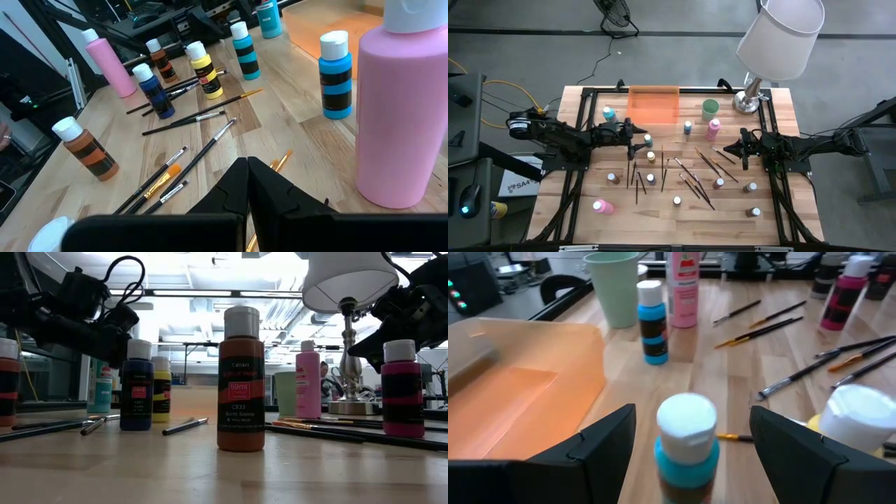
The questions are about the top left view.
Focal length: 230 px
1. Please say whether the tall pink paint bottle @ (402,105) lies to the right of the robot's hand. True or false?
True
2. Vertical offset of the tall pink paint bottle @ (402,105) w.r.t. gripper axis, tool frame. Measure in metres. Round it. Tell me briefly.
0.02 meters up relative to the gripper axis.
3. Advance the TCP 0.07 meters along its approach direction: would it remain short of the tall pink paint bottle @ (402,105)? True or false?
False
